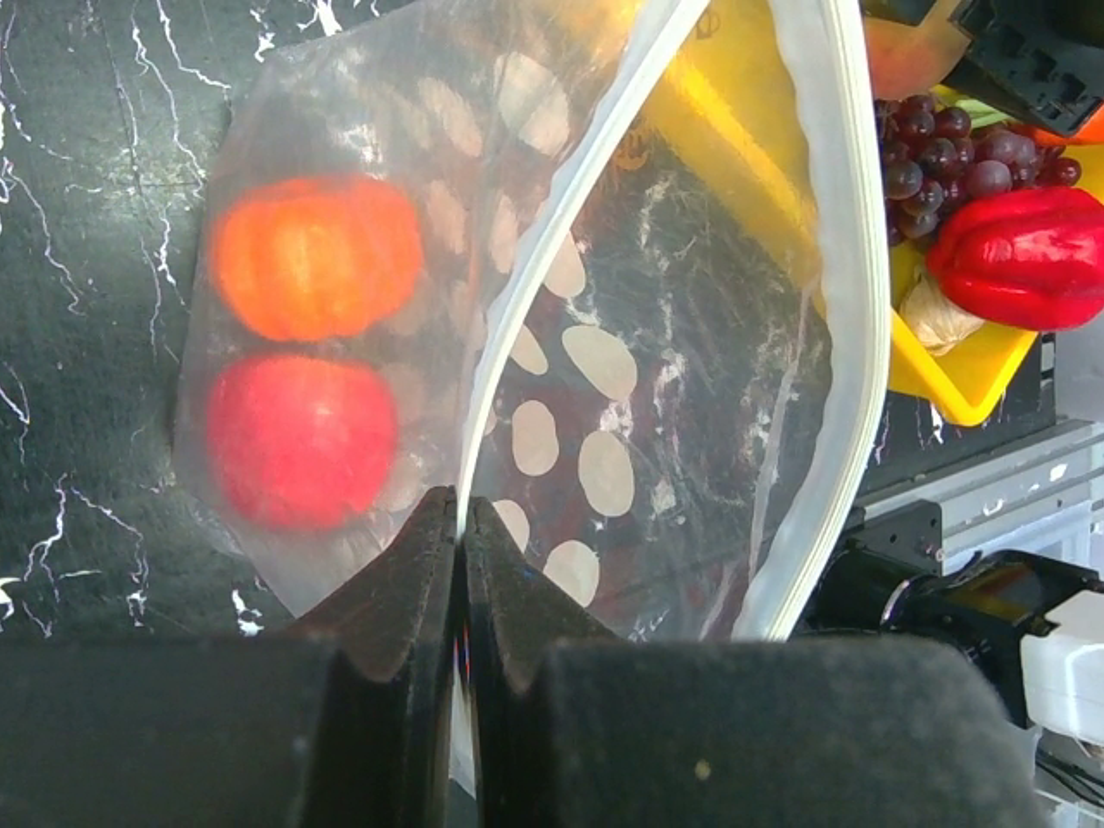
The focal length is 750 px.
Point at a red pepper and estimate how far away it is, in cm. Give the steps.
Pixel: (1034, 254)
Edge pixels: (995, 322), (1073, 189)
Size in the image = sqrt((1073 - 995)^2 + (322 - 189)^2) = 154 px
Physical size: about 8.0 cm
Depth = focal length * physical size / size in the image = 750 * 8.0 / 154 = 39.0 cm
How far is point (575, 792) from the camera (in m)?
0.031
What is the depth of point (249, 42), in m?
0.316
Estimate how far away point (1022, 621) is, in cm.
36.4
